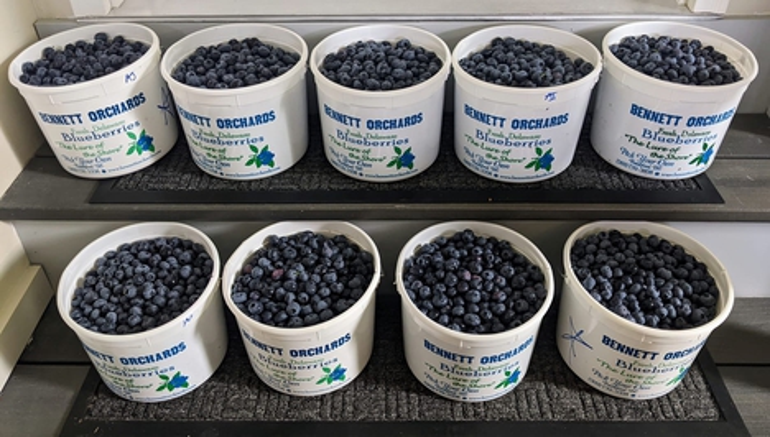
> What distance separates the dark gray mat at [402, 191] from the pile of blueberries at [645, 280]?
Roughly 31.6 cm
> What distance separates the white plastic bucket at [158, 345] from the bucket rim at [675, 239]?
Roughly 62.9 cm
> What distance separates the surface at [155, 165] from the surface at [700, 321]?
Roughly 70.8 cm
